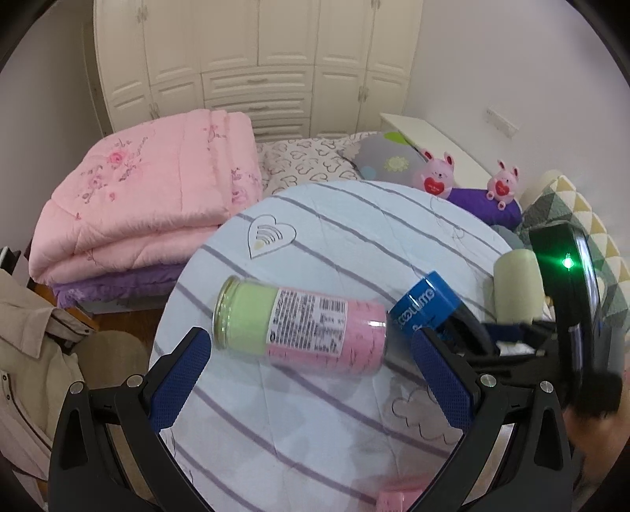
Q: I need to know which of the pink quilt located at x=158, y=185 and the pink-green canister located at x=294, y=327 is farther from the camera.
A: The pink quilt is the farther one.
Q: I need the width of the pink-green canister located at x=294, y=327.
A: It's about 0.059 metres across.
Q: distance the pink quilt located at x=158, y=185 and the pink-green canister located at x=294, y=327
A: They're about 0.702 metres apart.
